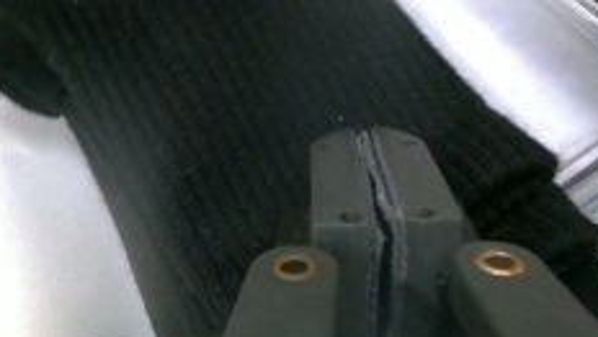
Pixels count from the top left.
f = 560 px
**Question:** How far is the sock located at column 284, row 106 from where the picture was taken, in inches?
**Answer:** 4.3 in

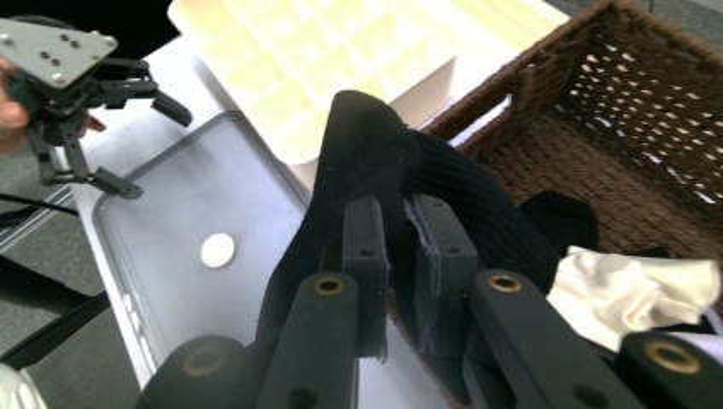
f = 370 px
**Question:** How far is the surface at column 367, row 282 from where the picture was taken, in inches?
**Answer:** 3.0 in

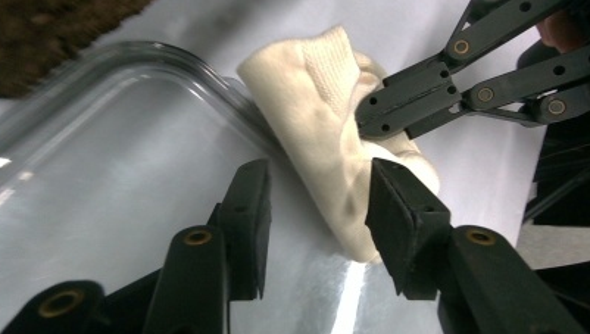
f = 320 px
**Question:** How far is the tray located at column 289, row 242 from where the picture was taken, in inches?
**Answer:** 5.0 in

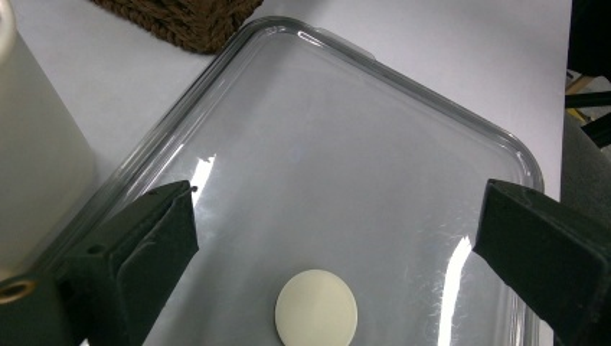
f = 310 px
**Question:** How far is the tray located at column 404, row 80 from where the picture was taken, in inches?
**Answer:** 7.9 in

